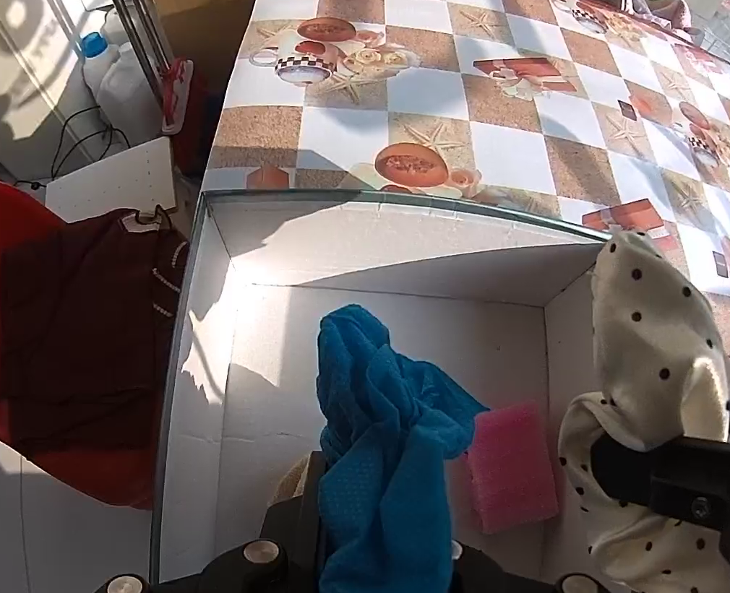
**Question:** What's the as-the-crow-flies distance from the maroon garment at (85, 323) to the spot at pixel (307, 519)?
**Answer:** ~52.5 centimeters

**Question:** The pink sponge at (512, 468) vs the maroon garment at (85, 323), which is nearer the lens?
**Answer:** The pink sponge

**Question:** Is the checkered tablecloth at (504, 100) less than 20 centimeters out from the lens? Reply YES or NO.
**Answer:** NO

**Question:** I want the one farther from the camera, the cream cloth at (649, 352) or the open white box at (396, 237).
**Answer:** The open white box

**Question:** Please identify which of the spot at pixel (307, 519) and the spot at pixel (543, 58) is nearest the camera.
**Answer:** The spot at pixel (307, 519)

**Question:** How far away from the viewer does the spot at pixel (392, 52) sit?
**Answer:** ~36.1 centimeters

